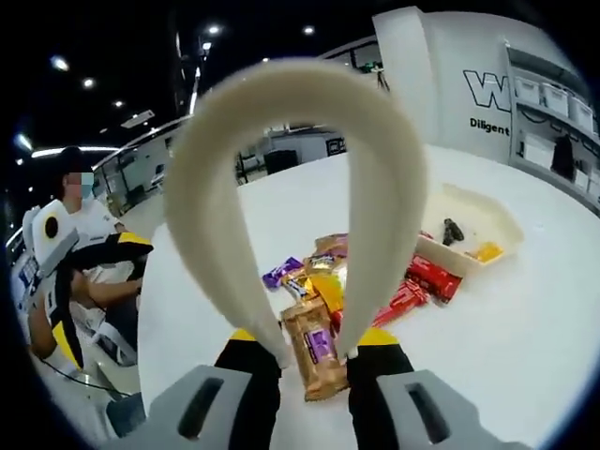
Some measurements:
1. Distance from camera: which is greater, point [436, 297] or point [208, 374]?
point [436, 297]
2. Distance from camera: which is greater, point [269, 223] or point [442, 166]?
point [442, 166]
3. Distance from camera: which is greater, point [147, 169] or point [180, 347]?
point [147, 169]
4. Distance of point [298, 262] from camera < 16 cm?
No.
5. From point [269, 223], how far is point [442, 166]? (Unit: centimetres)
53.8
